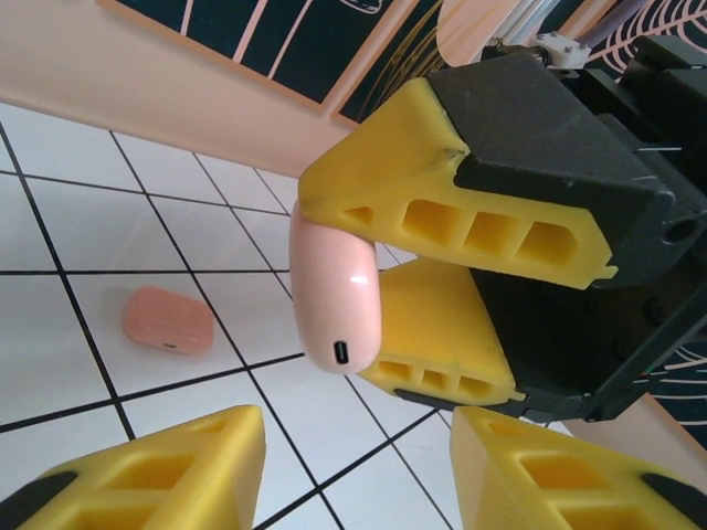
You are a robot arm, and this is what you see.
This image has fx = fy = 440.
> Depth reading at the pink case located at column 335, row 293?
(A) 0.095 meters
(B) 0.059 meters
(A)
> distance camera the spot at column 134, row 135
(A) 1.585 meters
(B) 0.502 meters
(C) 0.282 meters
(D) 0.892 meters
(B)
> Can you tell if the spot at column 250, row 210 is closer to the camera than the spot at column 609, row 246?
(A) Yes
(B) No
(B)
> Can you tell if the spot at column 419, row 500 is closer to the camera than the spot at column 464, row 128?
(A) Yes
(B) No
(B)
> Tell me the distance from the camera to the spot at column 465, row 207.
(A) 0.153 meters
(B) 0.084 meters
(B)
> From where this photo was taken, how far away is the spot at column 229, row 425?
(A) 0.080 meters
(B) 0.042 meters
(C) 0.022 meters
(A)
